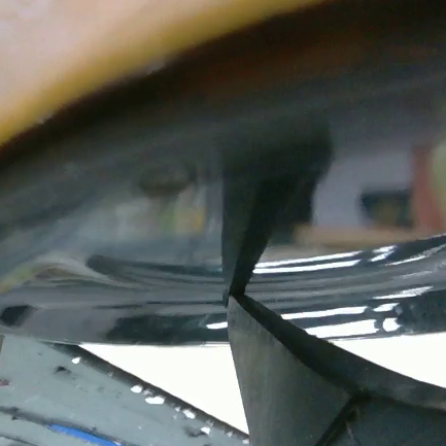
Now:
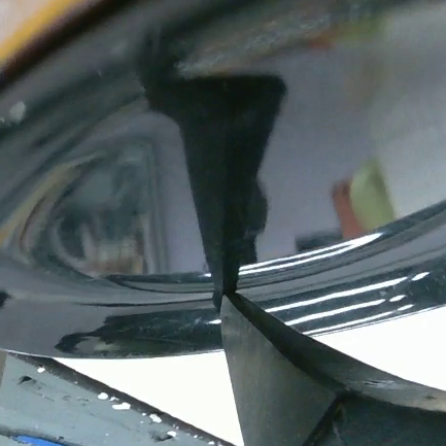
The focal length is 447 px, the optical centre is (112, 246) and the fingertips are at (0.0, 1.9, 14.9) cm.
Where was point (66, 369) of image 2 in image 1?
[100, 361]
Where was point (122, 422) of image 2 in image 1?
[154, 416]
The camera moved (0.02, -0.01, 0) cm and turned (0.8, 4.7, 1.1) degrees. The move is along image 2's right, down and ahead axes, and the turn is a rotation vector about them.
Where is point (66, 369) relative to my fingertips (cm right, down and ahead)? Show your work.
Same point in image 1: (100, 361)
Lens distortion: small
Corrected for the turn = (100, 361) rotated by (-0.8, -4.7, -1.1) degrees = (65, 369)
Disparity in x = 65 − 66 = -1 px, too small to triangulate
Depth ≈ 19.5 cm
Right of the camera = (x − centre x) × depth / focal length = (66 − 112) × 19.5 / 447 = -2.0 cm
Down from the camera = (y − centre y) × depth / focal length = (369 − 246) × 19.5 / 447 = 5.4 cm
Offset = (right, down, depth) − fingertips = (-2.0, 5.4, 19.5) − (0.0, 1.9, 14.9) = (-2.0, 3.5, 4.6) cm
Between the fingers? no
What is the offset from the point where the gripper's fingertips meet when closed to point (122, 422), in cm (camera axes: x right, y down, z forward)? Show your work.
Same point in image 1: (154, 416)
Lens distortion: small
Corrected for the turn = (154, 416) rotated by (-0.8, -4.7, -1.1) degrees = (121, 422)
Disparity in x = 121 − 122 = -1 px, too small to triangulate
Depth ≈ 25.2 cm
Right of the camera = (x − centre x) × depth / focal length = (122 − 112) × 25.2 / 447 = 0.6 cm
Down from the camera = (y − centre y) × depth / focal length = (422 − 246) × 25.2 / 447 = 9.9 cm
Offset = (right, down, depth) − fingertips = (0.6, 9.9, 25.2) − (0.0, 1.9, 14.9) = (0.6, 8.0, 10.3) cm
Between the fingers? no
